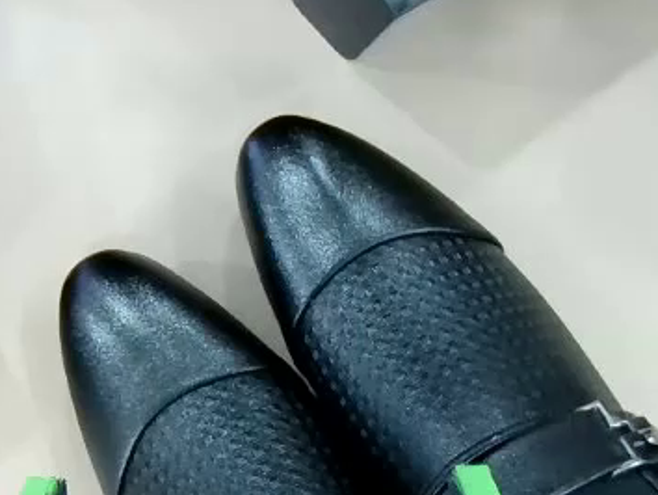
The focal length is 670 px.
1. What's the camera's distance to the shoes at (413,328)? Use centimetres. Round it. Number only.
20
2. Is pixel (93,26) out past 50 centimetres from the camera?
Nope
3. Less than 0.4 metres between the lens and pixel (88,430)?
Yep
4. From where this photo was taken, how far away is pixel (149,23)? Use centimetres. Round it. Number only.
28
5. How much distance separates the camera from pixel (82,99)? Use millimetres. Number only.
275
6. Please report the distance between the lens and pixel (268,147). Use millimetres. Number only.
234
